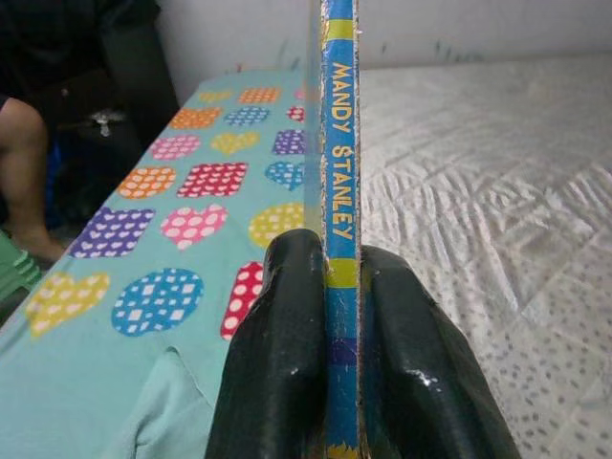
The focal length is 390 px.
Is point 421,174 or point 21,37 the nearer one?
point 421,174

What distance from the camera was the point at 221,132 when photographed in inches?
39.10

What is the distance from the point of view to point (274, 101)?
3.732 ft

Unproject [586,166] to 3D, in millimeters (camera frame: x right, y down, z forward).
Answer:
(522, -115, 730)

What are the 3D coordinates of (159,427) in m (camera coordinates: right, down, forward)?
(-0.148, 0.197, 0.382)

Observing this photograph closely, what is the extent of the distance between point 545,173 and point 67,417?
82.6cm

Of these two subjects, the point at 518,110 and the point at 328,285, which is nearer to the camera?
the point at 328,285

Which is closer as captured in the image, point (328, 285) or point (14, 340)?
point (328, 285)

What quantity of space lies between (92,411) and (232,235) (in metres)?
0.317

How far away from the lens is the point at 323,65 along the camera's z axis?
89 mm

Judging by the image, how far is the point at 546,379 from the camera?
404 millimetres

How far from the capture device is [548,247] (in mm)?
561

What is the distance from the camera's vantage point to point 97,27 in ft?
3.207

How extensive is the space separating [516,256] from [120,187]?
0.751m

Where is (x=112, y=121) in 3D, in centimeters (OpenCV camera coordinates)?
(-58.6, -31.6, 115.4)

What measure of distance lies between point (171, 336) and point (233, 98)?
869 mm

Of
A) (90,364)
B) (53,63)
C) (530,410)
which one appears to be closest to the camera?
(530,410)

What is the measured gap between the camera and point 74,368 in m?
0.477

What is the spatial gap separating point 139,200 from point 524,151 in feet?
2.585

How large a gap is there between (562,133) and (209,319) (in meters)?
0.830

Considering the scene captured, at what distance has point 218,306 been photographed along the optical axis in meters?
0.531

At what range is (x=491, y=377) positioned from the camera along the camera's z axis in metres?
0.412

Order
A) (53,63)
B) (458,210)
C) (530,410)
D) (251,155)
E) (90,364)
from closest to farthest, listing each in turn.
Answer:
(530,410) → (90,364) → (458,210) → (251,155) → (53,63)
